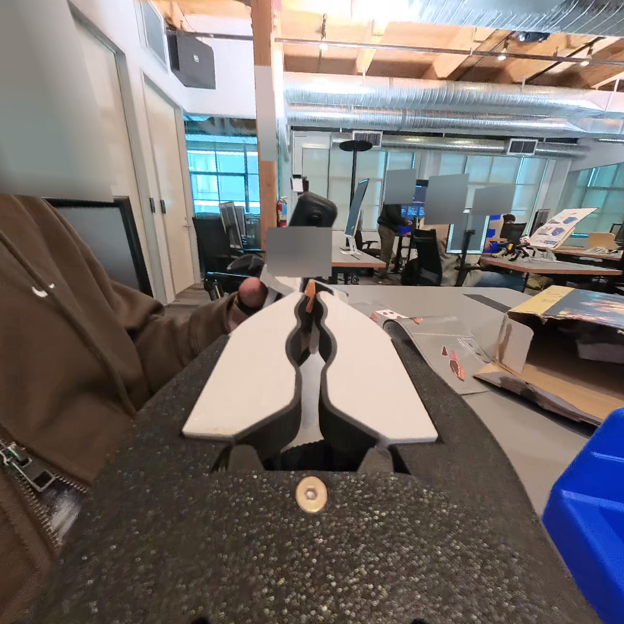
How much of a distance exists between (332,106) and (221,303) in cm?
540.2

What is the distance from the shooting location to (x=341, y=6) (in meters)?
2.334

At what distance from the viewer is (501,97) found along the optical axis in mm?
4067

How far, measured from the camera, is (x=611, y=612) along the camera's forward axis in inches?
4.14

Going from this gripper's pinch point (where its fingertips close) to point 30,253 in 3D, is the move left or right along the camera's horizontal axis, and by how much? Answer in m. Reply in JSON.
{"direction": "left", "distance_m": 0.239}

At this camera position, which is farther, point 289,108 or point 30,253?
point 289,108

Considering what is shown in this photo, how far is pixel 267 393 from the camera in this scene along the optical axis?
74 millimetres

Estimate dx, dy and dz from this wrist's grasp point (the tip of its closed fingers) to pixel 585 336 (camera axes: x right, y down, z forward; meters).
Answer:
(0.413, 0.046, 0.251)

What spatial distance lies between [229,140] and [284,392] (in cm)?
595.8

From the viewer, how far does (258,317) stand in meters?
0.105

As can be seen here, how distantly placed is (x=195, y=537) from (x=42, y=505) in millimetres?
211

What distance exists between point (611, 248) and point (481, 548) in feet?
18.387

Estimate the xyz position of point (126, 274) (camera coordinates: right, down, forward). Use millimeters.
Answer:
(-461, -93, 650)

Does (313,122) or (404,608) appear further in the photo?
(313,122)

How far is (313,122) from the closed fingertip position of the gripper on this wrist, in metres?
5.591

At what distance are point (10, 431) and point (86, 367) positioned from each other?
73 mm

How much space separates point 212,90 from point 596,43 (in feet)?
16.824

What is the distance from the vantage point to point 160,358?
349 mm

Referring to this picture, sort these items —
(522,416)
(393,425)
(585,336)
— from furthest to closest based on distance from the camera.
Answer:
(585,336) > (522,416) > (393,425)

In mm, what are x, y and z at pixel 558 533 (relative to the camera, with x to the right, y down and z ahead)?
(127, 114, 135)

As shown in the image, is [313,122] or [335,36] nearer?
[335,36]

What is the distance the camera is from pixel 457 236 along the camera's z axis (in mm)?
1906

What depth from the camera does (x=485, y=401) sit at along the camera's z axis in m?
0.287

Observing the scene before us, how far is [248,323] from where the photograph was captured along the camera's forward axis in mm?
102

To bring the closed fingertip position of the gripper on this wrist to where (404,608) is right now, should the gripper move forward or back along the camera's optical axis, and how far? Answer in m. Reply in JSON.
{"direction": "back", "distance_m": 0.106}

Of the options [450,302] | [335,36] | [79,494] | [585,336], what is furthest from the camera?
[335,36]

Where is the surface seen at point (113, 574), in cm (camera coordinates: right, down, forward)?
(-3.0, 4.0, 4.0)
